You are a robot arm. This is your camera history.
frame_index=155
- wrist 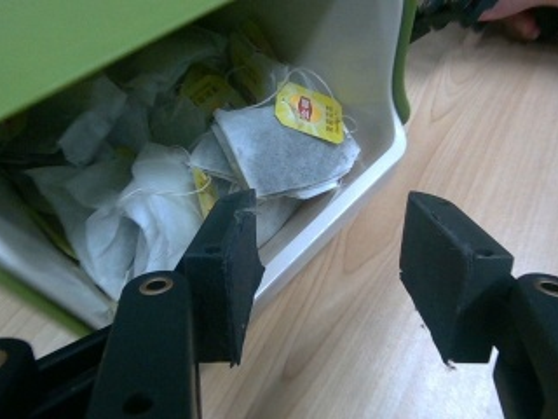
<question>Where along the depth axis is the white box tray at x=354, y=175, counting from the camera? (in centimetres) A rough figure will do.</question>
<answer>Around 17 cm.</answer>
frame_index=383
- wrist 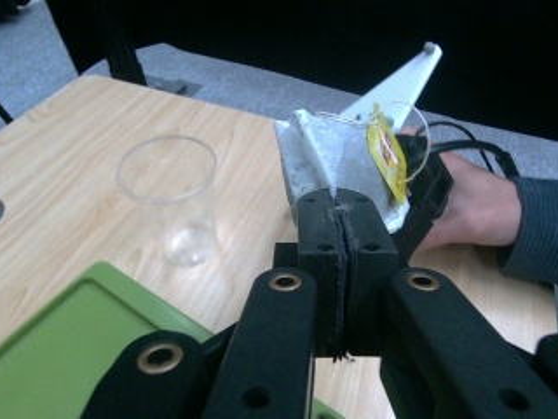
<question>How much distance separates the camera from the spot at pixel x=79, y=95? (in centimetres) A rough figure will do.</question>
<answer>Around 51 cm.</answer>
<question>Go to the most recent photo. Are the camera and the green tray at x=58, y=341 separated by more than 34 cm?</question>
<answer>No.</answer>
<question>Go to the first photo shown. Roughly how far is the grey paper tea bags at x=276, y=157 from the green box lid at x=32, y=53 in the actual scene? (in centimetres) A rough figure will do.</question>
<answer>Around 9 cm.</answer>
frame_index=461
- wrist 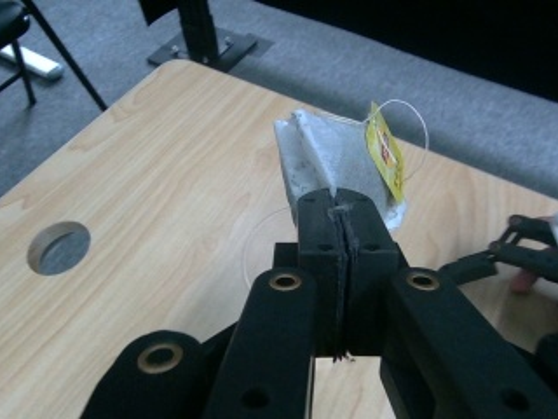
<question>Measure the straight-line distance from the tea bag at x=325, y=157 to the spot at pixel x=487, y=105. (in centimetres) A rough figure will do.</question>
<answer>Around 138 cm.</answer>
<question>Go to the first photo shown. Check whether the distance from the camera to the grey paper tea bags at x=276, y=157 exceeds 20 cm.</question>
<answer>No.</answer>
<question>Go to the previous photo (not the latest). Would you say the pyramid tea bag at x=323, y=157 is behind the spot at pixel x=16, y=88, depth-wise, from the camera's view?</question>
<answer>No.</answer>
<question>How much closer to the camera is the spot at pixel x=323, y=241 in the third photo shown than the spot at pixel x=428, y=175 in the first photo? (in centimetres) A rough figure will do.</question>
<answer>14 cm.</answer>
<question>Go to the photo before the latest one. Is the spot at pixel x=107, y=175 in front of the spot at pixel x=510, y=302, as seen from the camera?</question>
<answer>No.</answer>
